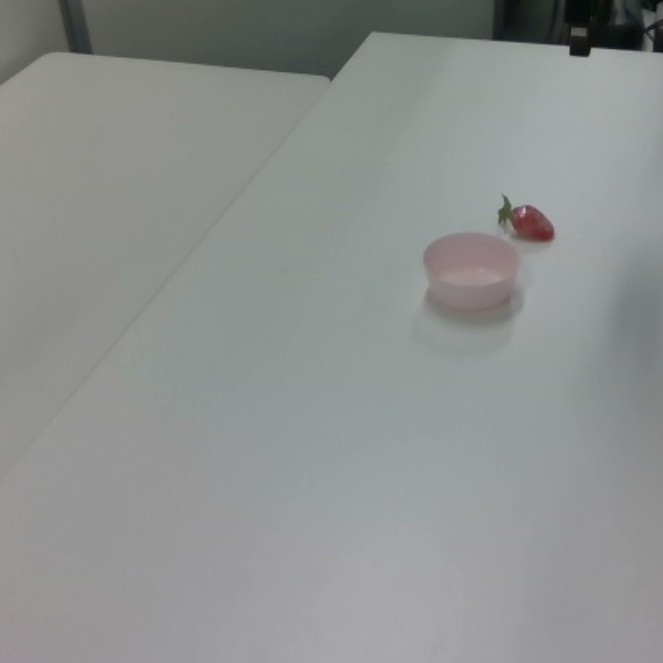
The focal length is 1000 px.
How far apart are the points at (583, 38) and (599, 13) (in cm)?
10.1
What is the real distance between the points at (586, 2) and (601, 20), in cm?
13.3
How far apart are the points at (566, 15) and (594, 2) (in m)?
0.036
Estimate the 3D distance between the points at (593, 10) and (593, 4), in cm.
0.7
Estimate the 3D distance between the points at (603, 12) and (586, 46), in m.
0.093
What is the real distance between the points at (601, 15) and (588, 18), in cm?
12.1
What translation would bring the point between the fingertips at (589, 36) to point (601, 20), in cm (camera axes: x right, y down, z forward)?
2.1, -2.6, 2.7
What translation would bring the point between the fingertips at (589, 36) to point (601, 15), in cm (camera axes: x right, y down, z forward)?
2.0, -3.1, 2.4
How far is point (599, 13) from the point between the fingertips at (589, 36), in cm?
4.4
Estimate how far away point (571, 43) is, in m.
1.074
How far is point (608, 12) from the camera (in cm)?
113.8
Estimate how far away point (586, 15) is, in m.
1.031
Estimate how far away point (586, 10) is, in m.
1.029
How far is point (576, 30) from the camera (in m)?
1.063
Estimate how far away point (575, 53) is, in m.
1.081
